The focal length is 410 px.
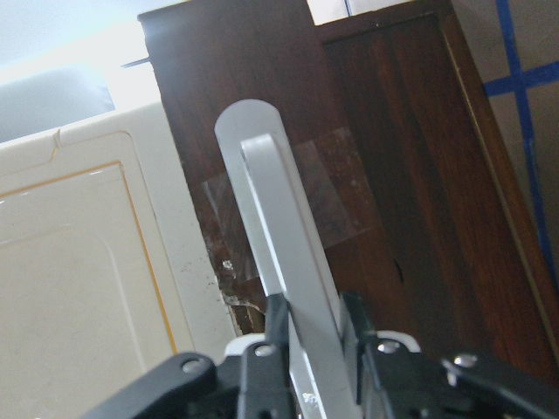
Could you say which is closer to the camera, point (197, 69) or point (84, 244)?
point (197, 69)

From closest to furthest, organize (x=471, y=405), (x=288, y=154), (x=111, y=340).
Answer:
1. (x=471, y=405)
2. (x=288, y=154)
3. (x=111, y=340)

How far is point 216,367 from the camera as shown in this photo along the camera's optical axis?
10.4cm

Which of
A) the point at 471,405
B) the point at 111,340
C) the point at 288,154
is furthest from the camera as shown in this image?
the point at 111,340

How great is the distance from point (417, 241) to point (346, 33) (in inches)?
5.60

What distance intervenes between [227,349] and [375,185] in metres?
0.167

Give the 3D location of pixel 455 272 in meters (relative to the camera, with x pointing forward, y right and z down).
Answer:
(0.259, 0.107, 0.041)

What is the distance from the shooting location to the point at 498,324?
10.17 inches

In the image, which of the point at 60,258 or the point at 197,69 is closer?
the point at 197,69

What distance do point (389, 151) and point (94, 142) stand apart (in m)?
0.188

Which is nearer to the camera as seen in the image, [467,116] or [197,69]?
[197,69]

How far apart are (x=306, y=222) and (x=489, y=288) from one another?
16.8 centimetres

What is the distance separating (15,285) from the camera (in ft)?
0.820

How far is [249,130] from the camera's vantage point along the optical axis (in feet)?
0.543

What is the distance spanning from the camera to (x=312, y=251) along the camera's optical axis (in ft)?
0.489

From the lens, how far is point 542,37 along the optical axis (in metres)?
0.212

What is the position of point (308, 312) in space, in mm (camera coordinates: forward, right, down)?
(147, 8, 37)

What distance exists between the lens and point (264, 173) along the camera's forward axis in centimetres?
15.0

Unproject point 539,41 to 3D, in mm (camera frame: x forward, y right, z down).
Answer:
(215, 134, -88)

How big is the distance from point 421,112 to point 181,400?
0.758 feet

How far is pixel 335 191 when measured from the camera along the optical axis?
181 millimetres

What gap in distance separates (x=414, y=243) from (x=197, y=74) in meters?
0.166

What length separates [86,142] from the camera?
25.8 centimetres
